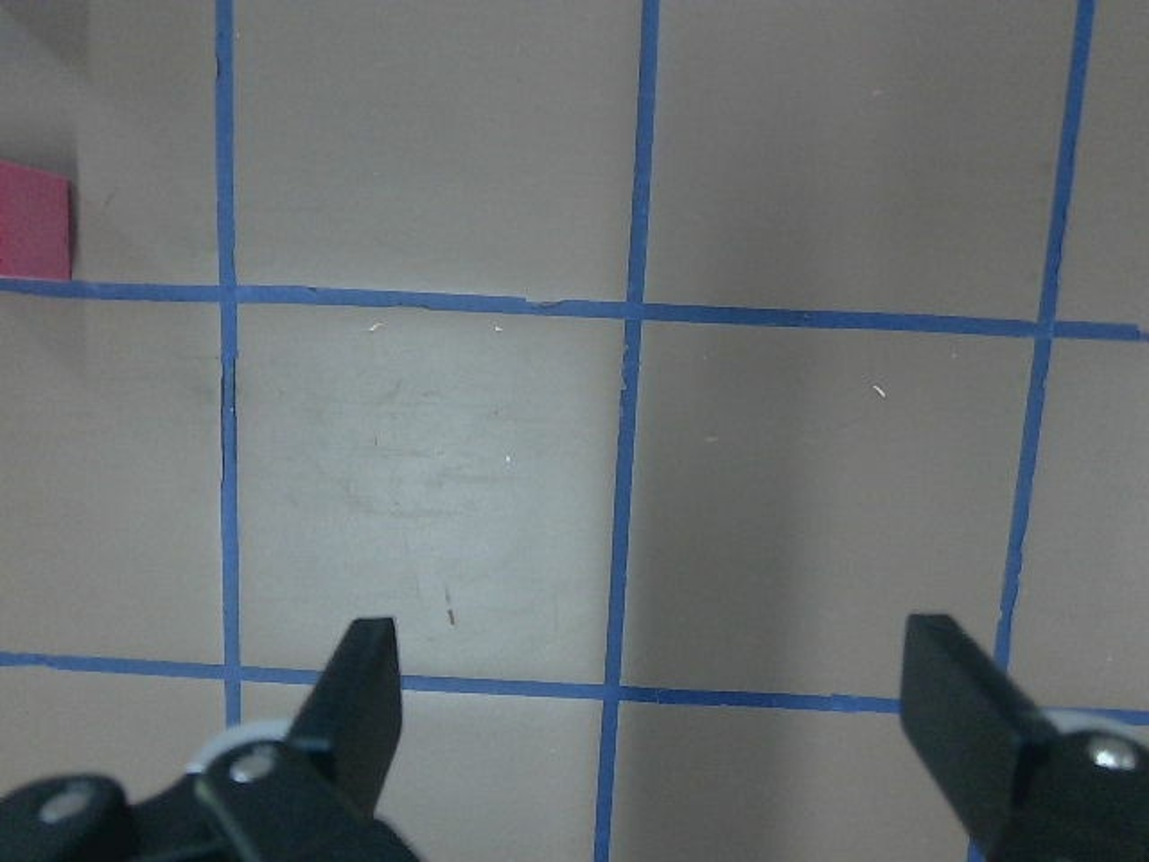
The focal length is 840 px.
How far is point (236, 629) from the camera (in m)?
0.527
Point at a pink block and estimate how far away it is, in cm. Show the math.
Pixel: (31, 218)
Edges: (36, 167), (36, 279)
Span in the image = 279 - 167 = 112 px
Real span: about 6.1 cm
Depth = focal length * real span / span in the image = 840 * 6.1 / 112 = 45.8 cm
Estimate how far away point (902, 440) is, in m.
0.503
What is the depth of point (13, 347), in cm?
50.2
